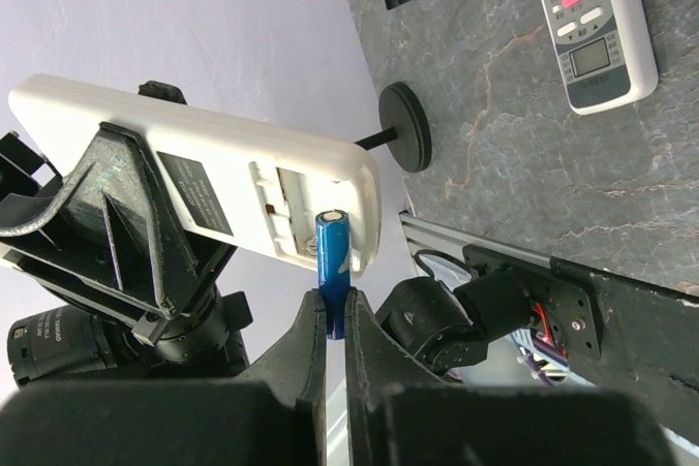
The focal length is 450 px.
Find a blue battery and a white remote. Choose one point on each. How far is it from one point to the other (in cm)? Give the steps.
Blue battery: pixel (331, 221), depth: about 12.3 cm
White remote: pixel (599, 31), depth: about 24.3 cm
Offset across the image: about 18.2 cm
Depth offset = 24.3 - 12.3 = 12.0 cm
Total distance = sqrt(offset across the image^2 + depth offset^2) = sqrt(18.2^2 + 12.0^2) = 21.8 cm
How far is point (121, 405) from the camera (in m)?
0.033
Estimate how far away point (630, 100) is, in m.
0.245
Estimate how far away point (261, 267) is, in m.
0.690
